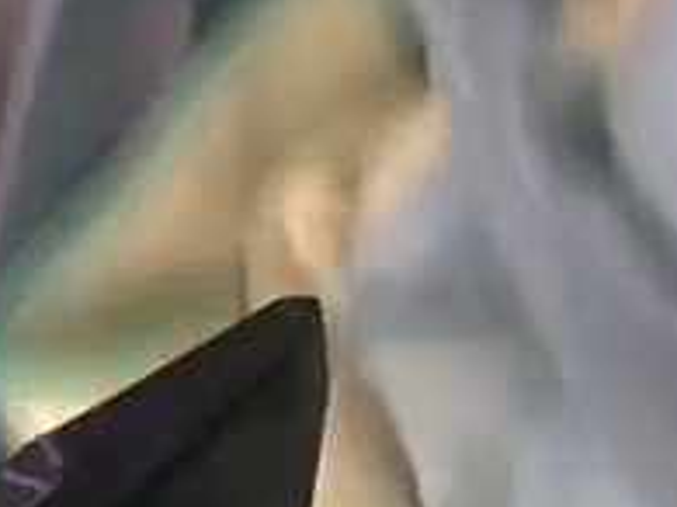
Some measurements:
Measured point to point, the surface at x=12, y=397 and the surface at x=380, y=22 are 96 millimetres apart.
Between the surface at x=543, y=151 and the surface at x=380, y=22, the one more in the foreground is the surface at x=543, y=151.
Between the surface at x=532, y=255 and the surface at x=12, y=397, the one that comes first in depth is the surface at x=532, y=255.
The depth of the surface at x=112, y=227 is 223 millimetres.
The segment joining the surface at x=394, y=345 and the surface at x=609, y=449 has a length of 43 millimetres.
